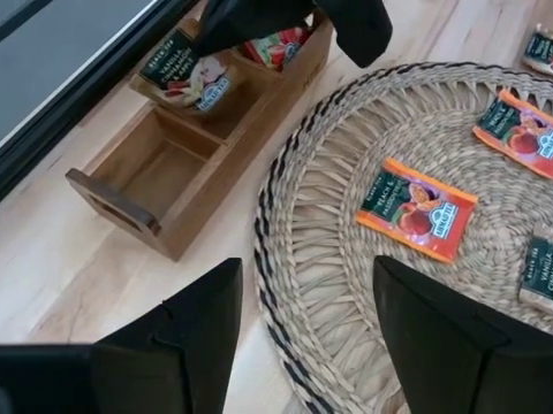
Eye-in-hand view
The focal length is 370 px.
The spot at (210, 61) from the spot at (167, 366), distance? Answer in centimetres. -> I get 25.8 cm.
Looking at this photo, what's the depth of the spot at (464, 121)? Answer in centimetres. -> Approximately 32.6 cm.
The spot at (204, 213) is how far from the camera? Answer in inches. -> Depth: 10.7 in.
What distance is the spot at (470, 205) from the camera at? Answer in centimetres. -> 28.6 cm.
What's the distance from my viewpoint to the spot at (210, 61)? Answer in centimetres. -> Maybe 27.4 cm.
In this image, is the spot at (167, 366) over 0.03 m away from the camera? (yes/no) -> yes
